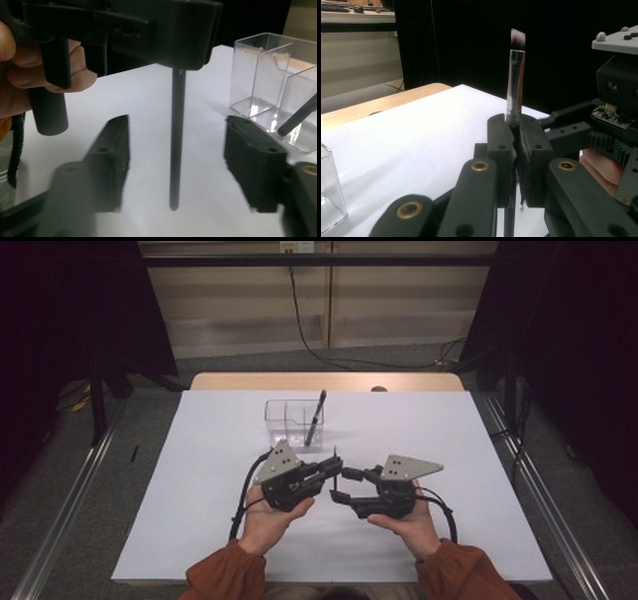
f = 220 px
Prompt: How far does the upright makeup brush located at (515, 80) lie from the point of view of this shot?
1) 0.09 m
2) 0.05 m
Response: 1) 0.09 m

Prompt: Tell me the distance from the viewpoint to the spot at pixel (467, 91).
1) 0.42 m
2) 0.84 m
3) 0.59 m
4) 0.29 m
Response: 3) 0.59 m

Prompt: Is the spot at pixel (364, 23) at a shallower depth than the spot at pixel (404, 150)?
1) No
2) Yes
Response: 1) No

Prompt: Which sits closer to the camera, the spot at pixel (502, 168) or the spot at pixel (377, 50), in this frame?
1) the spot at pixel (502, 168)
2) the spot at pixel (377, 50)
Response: 1) the spot at pixel (502, 168)

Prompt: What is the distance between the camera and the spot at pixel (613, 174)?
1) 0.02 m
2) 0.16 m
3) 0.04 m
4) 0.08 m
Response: 2) 0.16 m

